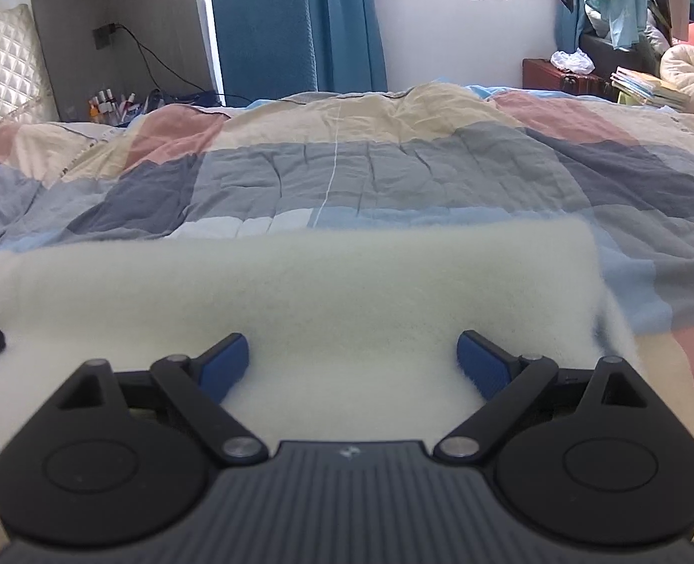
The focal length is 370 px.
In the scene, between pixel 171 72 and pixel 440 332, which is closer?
pixel 440 332

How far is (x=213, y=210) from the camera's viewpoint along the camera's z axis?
15.30 inches

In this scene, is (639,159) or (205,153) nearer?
(639,159)

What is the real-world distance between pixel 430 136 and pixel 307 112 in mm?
230

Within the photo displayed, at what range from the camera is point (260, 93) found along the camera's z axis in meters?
1.21

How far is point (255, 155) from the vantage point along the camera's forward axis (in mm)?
468

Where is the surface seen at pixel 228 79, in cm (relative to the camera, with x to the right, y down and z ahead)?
(-45.2, -75.0, 118.9)

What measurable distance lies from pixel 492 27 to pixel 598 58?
67.9 centimetres

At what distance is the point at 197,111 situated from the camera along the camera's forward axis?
592 mm

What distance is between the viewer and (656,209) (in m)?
0.26

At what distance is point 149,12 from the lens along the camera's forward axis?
0.98m

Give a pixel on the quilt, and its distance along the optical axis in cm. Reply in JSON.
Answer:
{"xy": [371, 177], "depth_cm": 38.1}

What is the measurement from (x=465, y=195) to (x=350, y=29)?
6.088 feet

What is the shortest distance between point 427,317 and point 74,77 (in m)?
1.50

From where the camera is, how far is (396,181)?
1.192 ft

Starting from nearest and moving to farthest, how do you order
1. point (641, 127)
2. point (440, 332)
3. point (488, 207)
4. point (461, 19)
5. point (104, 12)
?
point (440, 332) → point (488, 207) → point (641, 127) → point (104, 12) → point (461, 19)

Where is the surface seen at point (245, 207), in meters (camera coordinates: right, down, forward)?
(-0.110, -0.079, 0.382)

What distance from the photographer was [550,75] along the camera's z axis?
1436 millimetres
